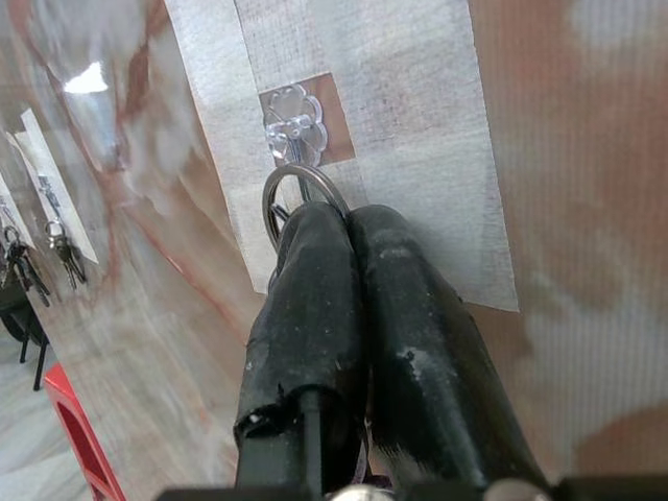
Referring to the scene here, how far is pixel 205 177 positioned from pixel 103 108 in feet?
0.277

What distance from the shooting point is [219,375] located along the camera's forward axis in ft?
0.710

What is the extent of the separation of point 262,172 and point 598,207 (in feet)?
0.297

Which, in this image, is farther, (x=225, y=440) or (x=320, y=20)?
(x=225, y=440)

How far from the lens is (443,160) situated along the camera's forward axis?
0.295ft

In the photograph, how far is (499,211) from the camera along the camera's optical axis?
0.086m

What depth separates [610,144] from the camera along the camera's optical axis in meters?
0.070

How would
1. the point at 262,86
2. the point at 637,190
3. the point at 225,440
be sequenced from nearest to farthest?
the point at 637,190
the point at 262,86
the point at 225,440

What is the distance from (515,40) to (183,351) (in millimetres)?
228

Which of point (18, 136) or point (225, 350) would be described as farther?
point (18, 136)

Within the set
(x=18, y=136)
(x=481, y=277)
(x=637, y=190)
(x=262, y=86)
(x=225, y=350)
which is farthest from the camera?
(x=18, y=136)

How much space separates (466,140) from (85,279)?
352mm

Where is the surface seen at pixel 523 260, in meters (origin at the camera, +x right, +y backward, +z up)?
(0.039, -0.086, -0.004)

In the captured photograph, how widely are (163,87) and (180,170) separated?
1.23 inches

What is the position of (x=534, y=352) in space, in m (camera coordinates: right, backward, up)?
(0.045, -0.092, -0.024)

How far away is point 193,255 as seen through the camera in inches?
7.40

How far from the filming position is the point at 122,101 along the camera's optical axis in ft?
0.600

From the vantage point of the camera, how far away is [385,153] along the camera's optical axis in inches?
3.92

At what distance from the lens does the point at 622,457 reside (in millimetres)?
88

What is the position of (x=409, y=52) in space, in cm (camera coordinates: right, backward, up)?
(1.6, -8.7, 3.9)

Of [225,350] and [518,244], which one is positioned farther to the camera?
[225,350]

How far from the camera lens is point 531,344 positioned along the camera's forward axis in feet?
0.303
